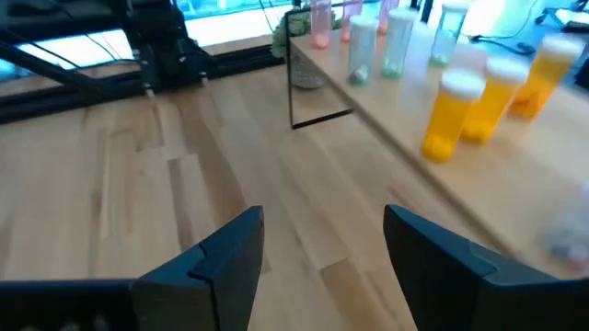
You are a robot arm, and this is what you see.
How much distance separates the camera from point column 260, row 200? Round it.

roughly 39 cm

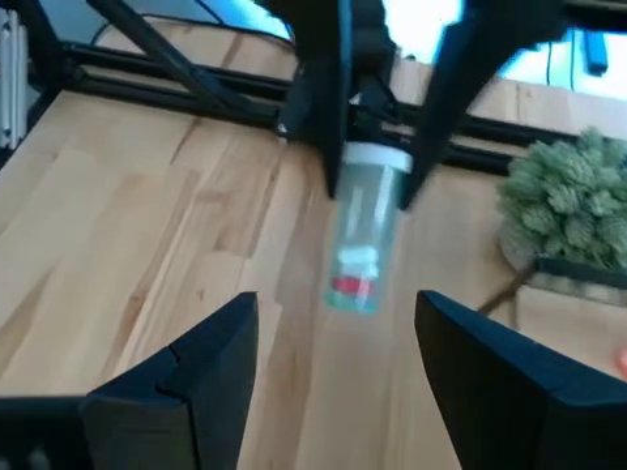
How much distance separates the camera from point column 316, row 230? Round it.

roughly 47 cm

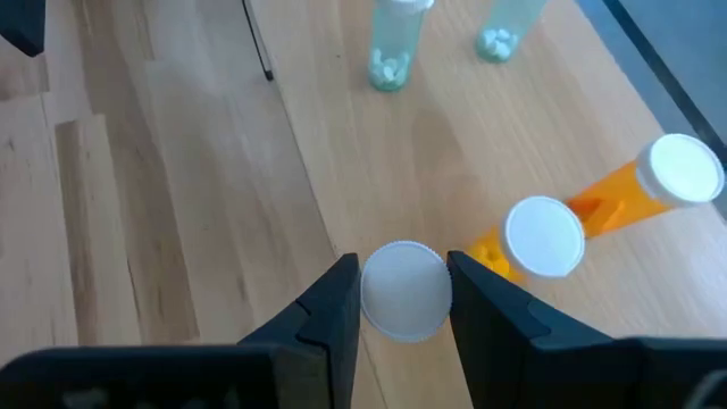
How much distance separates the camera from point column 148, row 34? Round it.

roughly 38 cm

